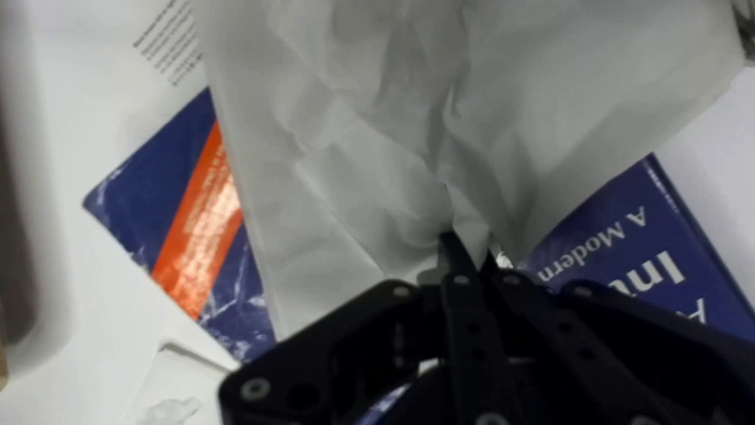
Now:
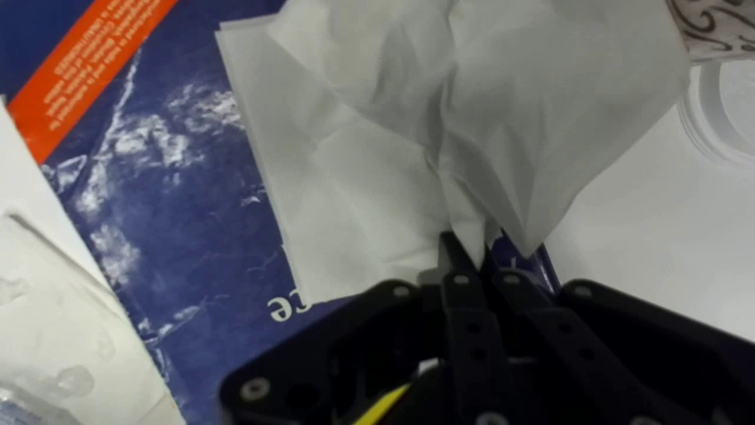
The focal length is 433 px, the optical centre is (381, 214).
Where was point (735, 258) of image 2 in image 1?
out of view
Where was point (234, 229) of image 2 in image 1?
hidden
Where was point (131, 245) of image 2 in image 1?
hidden
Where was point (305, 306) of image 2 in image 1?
hidden
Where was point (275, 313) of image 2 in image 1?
hidden
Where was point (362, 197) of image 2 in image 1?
hidden
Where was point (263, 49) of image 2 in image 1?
[387, 158]
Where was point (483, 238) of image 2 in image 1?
moved
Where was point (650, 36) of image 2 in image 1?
out of view
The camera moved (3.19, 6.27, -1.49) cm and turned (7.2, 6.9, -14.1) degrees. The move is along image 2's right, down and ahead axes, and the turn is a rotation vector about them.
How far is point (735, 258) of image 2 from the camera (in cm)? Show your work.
Same point in image 1: out of view, so can't triangulate
Estimated depth ≈ 23.6 cm
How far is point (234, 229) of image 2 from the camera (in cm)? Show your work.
Same point in image 1: hidden, so can't triangulate
Estimated depth ≈ 18.0 cm
